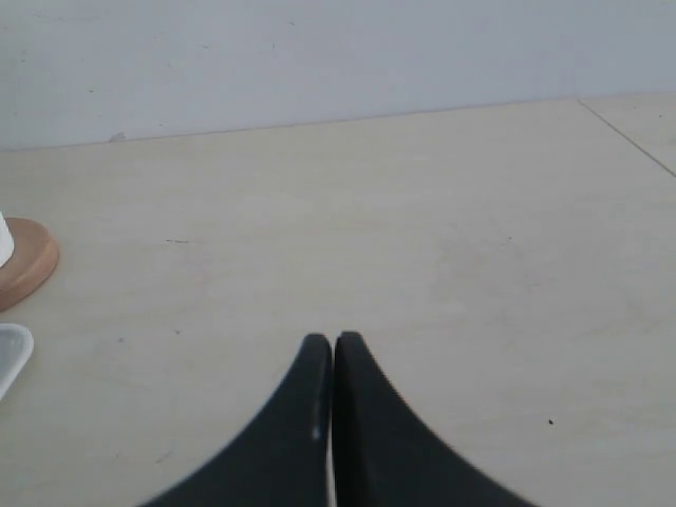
Which has more distance from the camera: the surface at (586, 78) or the surface at (322, 449)?
=> the surface at (586, 78)
distance from camera to the surface at (394, 353)? Roughly is fine.
=> roughly 0.34 m
Order the surface at (523, 129) and the surface at (163, 225) by distance to the camera: which is closest?
=> the surface at (163, 225)
What's the distance from my viewpoint to the surface at (36, 238)? Roughly is fine.
=> roughly 0.45 m
Any idea how far the surface at (523, 129) is from the surface at (586, 78)? Roughly is fine.
=> roughly 0.13 m
